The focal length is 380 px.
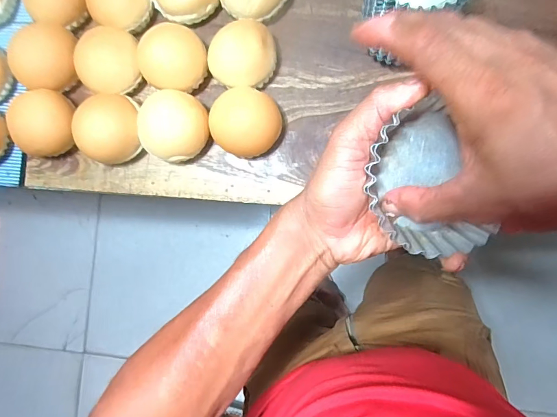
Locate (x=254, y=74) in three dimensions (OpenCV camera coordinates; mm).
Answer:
(-32, -174, 500)

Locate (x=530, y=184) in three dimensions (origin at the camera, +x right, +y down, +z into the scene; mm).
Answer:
(121, -11, 184)

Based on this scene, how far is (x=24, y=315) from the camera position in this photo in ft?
4.313

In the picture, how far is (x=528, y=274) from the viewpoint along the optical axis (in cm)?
111.1

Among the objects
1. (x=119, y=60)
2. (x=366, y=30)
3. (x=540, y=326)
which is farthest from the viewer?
(x=540, y=326)

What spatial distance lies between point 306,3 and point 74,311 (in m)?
1.236

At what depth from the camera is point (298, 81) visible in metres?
0.533

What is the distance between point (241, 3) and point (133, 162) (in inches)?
10.42

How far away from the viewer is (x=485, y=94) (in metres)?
0.179

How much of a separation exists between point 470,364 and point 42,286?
133.3cm

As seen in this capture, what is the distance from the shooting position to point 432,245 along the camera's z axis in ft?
0.816

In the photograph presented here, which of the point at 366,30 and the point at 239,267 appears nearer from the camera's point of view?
the point at 366,30

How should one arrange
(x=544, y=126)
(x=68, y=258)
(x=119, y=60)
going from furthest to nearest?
(x=68, y=258), (x=119, y=60), (x=544, y=126)

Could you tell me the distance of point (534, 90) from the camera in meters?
0.176

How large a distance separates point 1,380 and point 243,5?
1586 mm

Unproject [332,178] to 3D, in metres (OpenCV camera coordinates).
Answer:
(0.033, -0.019, 0.239)

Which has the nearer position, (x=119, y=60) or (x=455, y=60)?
(x=455, y=60)

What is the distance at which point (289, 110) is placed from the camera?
53.5 centimetres

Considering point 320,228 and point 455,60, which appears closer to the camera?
point 455,60

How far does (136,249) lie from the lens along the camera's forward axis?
1276 mm

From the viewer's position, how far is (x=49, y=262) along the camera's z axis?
1299 mm

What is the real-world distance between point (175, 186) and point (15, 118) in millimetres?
226

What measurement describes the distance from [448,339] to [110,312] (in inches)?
44.51
